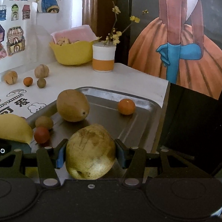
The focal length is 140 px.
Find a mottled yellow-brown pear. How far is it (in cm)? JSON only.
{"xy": [91, 151], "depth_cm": 10.5}
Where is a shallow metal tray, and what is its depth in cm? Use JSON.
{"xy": [138, 121], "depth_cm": 23.8}
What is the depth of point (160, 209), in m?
0.036
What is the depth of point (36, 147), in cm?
19.0
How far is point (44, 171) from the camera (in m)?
0.062
